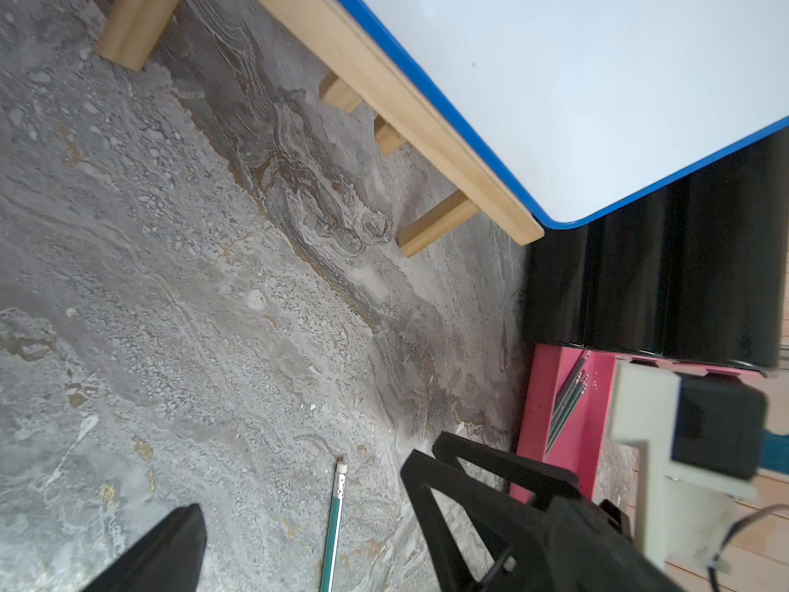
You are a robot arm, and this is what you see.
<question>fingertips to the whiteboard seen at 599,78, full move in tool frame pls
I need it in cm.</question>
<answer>right by 8.5 cm, then up by 9.8 cm, then forward by 9.8 cm</answer>
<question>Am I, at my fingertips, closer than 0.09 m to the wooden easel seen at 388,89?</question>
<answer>no</answer>
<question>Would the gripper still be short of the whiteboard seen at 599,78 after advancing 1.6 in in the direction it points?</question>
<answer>yes</answer>
